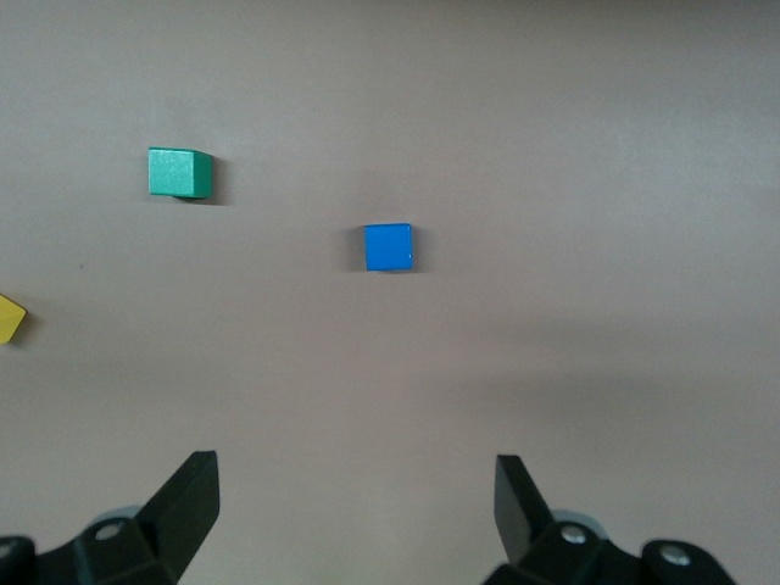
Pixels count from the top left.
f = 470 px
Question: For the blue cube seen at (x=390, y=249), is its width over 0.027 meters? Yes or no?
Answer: yes

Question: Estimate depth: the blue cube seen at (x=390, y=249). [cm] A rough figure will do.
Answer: approximately 51 centimeters

